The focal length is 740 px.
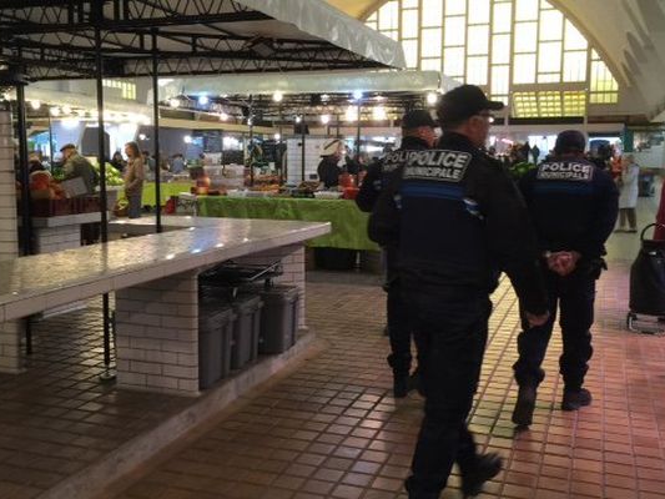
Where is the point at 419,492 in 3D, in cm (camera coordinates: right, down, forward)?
(37, 104, 315)

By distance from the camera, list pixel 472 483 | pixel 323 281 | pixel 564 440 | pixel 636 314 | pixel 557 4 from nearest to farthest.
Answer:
pixel 472 483, pixel 564 440, pixel 636 314, pixel 323 281, pixel 557 4

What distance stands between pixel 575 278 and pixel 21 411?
3.45m

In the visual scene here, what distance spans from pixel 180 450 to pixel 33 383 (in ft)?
4.79

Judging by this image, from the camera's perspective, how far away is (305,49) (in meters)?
7.92

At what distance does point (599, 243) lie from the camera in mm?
4458

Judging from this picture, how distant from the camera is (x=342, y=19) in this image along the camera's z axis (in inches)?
231

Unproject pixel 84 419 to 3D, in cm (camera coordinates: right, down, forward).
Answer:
(-143, 98, 424)

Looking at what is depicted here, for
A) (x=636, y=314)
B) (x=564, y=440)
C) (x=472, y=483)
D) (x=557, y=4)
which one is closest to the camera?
(x=472, y=483)

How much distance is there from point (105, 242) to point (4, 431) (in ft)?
4.46

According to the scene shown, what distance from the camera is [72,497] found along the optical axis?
344cm

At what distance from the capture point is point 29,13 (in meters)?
6.47

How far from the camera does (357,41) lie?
6296mm

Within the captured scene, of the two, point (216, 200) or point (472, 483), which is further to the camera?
point (216, 200)

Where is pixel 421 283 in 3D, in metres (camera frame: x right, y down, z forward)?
(0.37, 0.14, 3.09)

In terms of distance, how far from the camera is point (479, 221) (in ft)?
9.83

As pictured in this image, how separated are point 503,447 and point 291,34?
4469 mm

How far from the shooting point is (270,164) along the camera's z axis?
2042 centimetres

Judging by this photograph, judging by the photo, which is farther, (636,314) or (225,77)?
(225,77)

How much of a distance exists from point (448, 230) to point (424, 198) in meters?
0.17

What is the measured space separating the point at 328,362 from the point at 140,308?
1.74 metres

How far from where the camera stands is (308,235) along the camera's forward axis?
19.4 ft

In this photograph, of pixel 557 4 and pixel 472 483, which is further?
pixel 557 4
